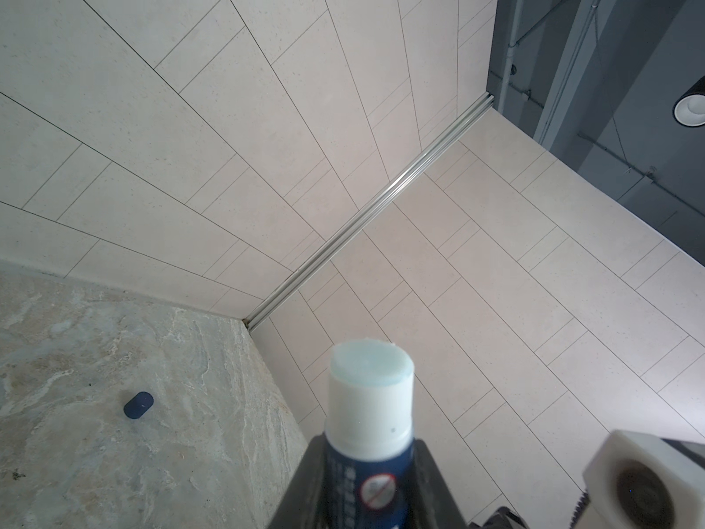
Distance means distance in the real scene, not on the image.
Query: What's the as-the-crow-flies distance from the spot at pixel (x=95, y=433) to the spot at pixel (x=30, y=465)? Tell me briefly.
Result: approx 6.9 centimetres
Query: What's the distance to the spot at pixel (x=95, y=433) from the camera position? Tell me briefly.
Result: Roughly 36.5 centimetres from the viewpoint.
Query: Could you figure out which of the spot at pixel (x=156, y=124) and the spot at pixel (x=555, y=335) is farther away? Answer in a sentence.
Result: That would be the spot at pixel (x=555, y=335).
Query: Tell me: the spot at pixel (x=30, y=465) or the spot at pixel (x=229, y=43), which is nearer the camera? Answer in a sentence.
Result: Pretty sure it's the spot at pixel (x=30, y=465).
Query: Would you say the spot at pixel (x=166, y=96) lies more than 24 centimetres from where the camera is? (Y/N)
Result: Y
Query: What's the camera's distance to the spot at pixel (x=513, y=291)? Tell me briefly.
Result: Approximately 72.4 centimetres.
